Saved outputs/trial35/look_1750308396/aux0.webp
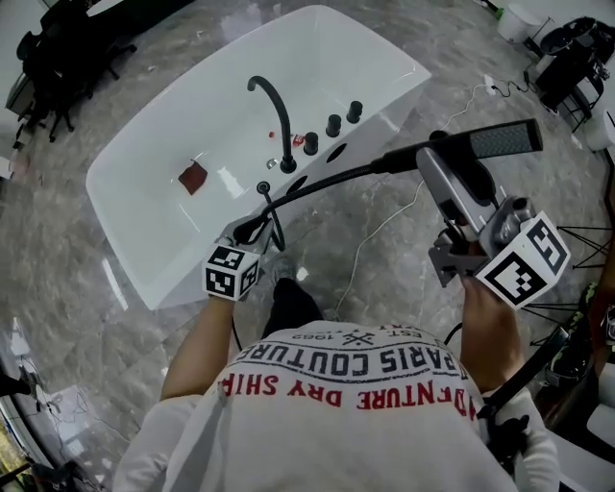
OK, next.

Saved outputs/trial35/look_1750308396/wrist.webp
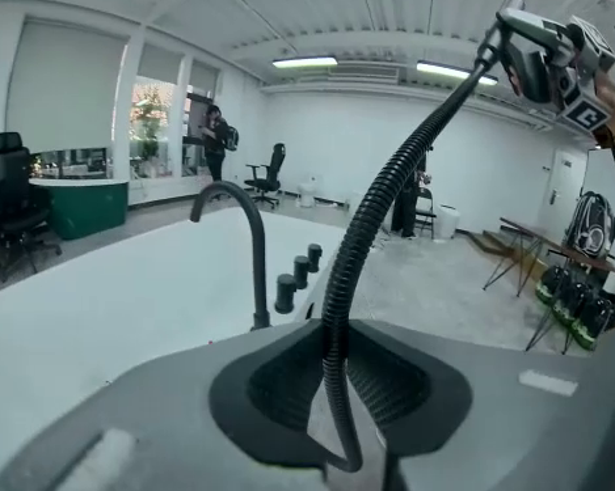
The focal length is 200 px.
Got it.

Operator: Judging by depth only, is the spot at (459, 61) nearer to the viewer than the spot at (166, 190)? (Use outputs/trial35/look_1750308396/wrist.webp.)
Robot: Yes.
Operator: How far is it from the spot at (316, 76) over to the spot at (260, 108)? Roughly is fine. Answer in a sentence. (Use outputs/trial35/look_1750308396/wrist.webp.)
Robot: The spot at (260, 108) lies at a distance from the spot at (316, 76) of about 1.5 meters.
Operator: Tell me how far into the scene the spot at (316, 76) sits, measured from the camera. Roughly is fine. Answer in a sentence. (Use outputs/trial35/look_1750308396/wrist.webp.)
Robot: The range from the camera to the spot at (316, 76) is 3.0 meters.
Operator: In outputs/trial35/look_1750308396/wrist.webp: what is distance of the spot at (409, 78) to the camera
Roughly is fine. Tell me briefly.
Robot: The depth of the spot at (409, 78) is 2.6 meters.
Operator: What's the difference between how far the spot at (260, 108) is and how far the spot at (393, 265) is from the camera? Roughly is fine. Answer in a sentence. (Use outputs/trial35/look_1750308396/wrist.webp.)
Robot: The camera's distance to the spot at (260, 108) is greater than its distance to the spot at (393, 265) by 1.9 meters.
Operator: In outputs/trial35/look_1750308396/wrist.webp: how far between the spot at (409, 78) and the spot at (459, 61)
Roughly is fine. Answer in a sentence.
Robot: The straight-line distance between the spot at (409, 78) and the spot at (459, 61) is 1.2 meters.
